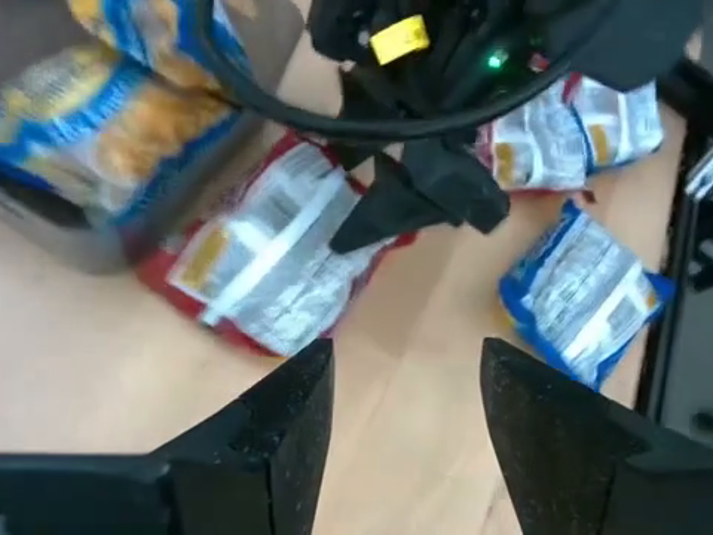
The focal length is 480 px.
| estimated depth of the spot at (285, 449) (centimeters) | 6.4 |
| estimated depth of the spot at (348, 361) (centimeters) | 31.0 |
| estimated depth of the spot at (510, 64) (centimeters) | 21.5 |
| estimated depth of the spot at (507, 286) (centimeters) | 34.7 |
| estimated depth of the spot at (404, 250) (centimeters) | 35.5 |
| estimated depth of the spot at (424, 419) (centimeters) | 31.2 |
